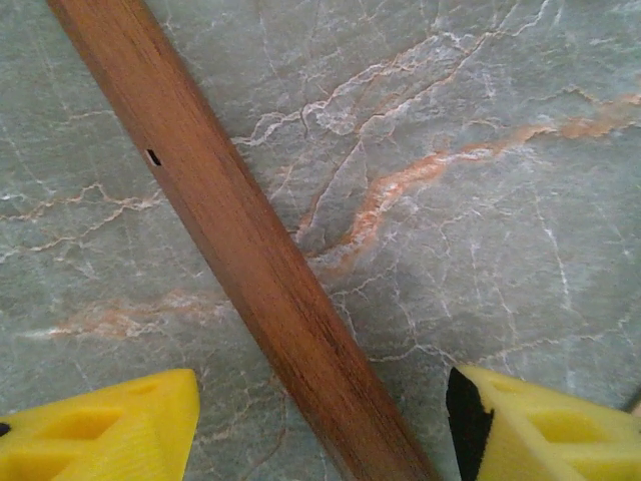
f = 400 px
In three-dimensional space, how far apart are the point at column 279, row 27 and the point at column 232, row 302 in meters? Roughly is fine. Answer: 0.07 metres
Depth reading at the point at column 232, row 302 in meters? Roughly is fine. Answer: 0.10 metres
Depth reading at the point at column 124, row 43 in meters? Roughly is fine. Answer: 0.09 metres
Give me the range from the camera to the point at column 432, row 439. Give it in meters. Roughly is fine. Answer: 0.10 metres
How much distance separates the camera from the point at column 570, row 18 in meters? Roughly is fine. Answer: 0.10 metres
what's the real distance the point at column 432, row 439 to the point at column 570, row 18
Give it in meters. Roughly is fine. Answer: 0.11 metres
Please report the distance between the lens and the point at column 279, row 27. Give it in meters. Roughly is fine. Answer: 0.10 metres
